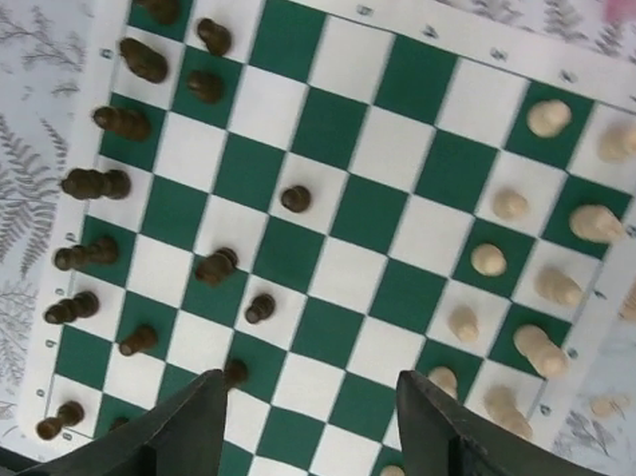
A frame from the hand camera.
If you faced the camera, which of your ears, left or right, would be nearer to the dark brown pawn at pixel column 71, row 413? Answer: Right.
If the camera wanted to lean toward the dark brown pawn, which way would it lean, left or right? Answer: Left.
